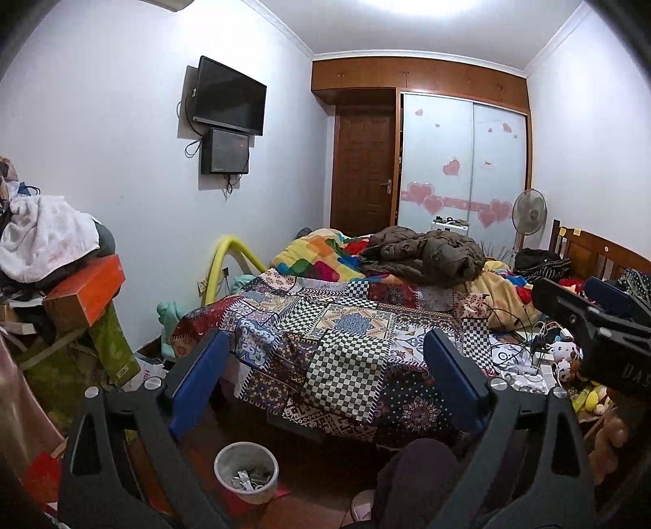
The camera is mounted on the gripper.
Input: I'd like the distance from the camera to pixel (430, 309). (in metres) Return JSON.
Output: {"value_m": 0.91}
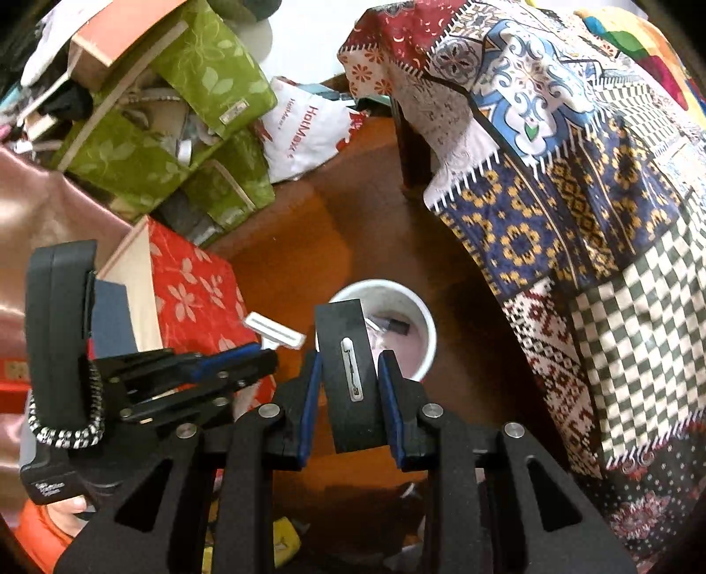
Input: I'd like the distance from the camera to pixel (292, 256). (in metres) Return JSON.
Output: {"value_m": 0.71}
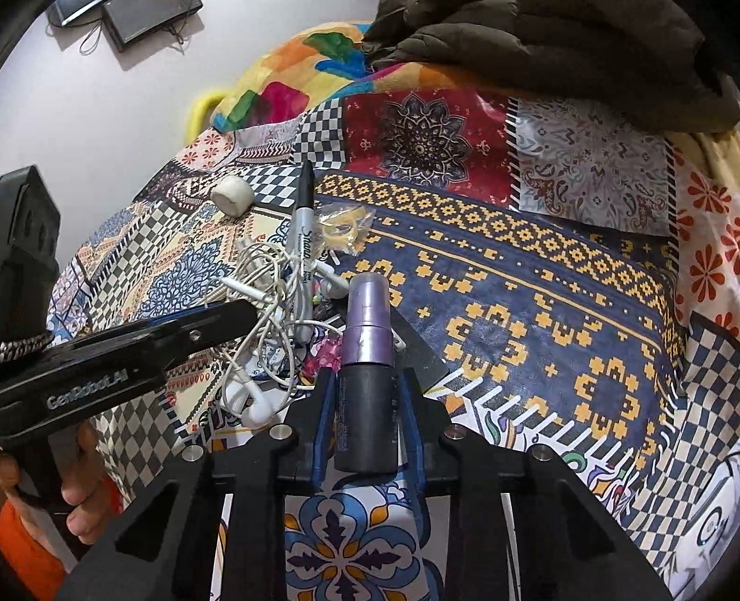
Input: I'd like the distance from the camera to pixel (380, 283). (in metres) Return JSON.
Output: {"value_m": 0.13}
